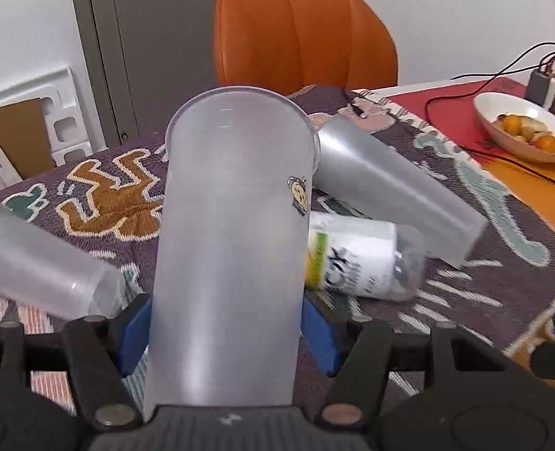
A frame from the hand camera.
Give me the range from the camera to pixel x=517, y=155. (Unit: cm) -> Around 51.3 cm
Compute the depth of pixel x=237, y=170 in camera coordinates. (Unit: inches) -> Around 5.9 in
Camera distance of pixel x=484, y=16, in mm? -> Around 812 mm
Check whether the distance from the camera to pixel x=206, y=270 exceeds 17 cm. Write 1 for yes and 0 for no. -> 0
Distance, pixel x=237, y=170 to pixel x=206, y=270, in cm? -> Around 4.2 cm
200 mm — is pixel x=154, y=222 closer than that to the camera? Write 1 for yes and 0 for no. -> 0
